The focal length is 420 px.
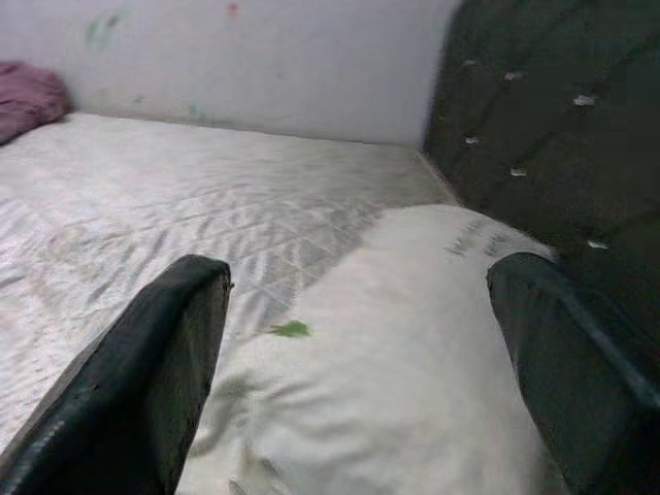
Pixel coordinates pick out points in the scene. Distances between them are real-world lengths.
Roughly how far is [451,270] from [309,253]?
1.189 ft

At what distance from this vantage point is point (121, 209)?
2.953 feet

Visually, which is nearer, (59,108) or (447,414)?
(447,414)

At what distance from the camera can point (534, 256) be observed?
93 mm

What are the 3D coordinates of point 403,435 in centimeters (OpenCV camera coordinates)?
(6.5, 17.1, 37.2)

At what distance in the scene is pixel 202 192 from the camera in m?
1.02

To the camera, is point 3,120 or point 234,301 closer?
point 234,301

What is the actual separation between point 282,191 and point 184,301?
1017 millimetres

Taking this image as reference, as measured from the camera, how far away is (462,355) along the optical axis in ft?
1.41

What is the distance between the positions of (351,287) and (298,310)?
7.1 centimetres

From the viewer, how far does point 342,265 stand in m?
0.59

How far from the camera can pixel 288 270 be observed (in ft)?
2.57

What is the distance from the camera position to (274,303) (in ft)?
2.29

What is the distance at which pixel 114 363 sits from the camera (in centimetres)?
6.0

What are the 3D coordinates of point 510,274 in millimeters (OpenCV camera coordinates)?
(41, 7, 95)

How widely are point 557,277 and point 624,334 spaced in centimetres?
1.8

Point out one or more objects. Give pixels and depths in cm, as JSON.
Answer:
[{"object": "small green fleck", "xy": [289, 328], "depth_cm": 47.1}]

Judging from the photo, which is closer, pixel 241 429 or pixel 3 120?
pixel 241 429
